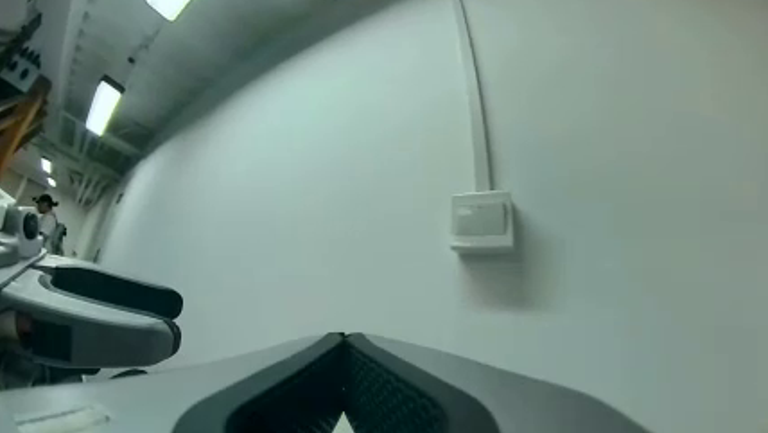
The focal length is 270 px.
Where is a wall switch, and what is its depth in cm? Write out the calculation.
Position in the image: (485, 214)
Opposite edges: (453, 221), (512, 221)
Span in the image = 512 - 453 = 59 px
Actual span ≈ 8.0 cm
Depth = focal length × actual span / span in the image = 270 × 8.0 / 59 = 36.6 cm
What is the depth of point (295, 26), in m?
1.29
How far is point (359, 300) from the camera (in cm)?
45.3
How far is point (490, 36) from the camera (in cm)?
51.8
